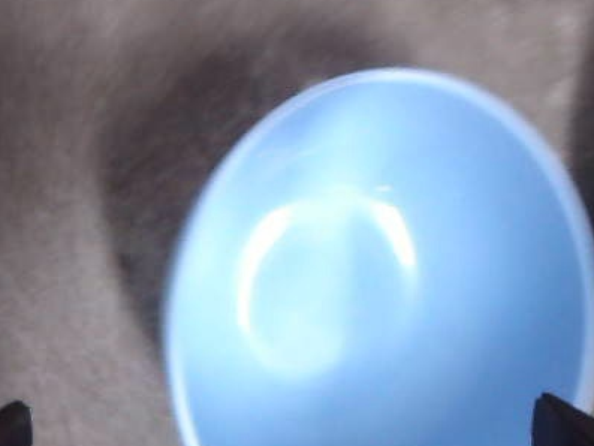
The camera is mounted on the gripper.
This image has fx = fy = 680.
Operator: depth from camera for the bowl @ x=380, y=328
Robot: 235 mm
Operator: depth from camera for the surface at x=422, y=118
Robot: 207 mm
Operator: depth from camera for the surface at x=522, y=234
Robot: 226 mm
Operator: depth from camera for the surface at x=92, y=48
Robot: 201 mm
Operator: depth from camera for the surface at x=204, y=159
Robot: 216 mm
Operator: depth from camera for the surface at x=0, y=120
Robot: 189 mm
